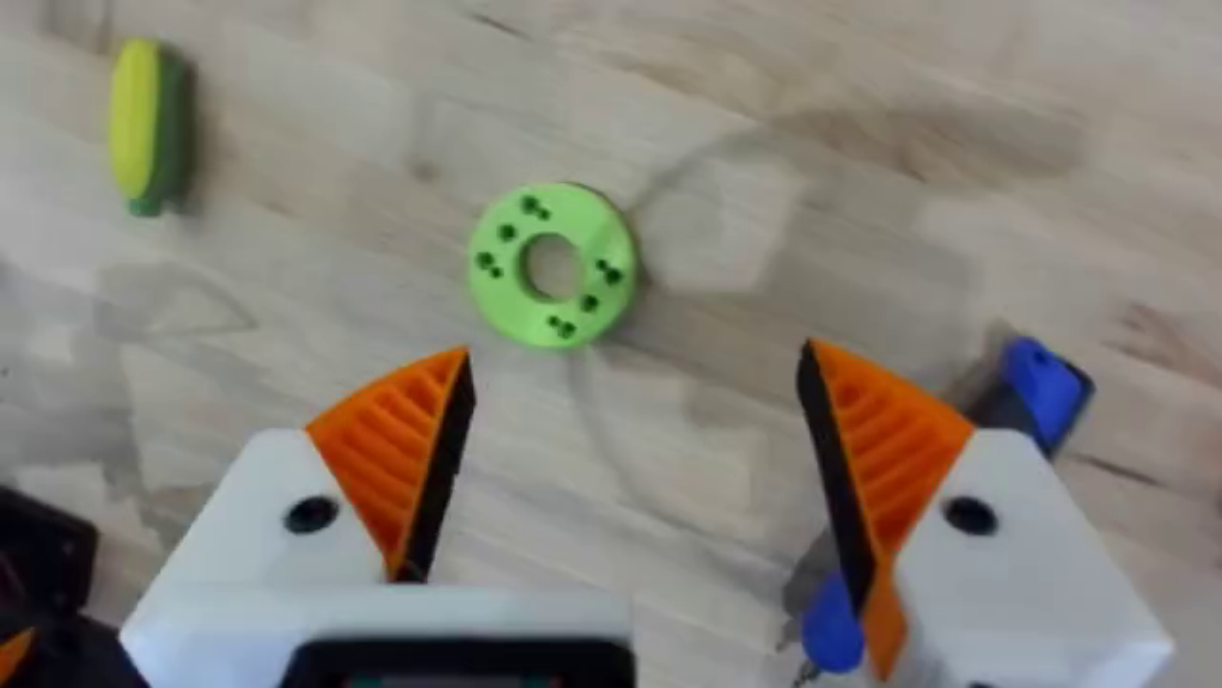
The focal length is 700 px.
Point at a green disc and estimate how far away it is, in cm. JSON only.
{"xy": [541, 209], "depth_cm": 36.1}
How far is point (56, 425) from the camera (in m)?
0.45
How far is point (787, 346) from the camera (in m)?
0.38
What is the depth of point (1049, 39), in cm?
33.0
